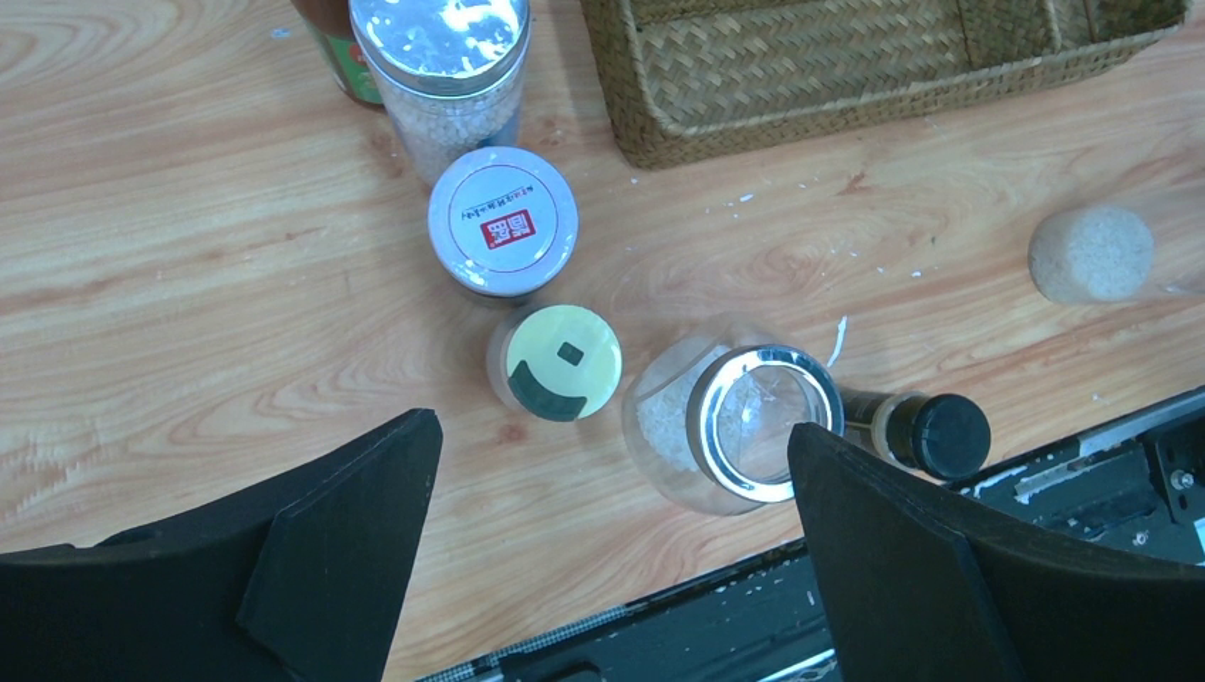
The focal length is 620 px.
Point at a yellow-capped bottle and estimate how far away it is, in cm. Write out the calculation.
Position in the image: (557, 363)
Edge pixels: (502, 363), (621, 363)
Size in pixels = 621 - 502 = 119 px
True size ≈ 4.7 cm
Depth = focal length · true size / size in pixels = 620 · 4.7 / 119 = 24.5 cm
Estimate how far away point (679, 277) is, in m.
0.36
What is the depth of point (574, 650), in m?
0.35
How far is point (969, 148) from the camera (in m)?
0.41
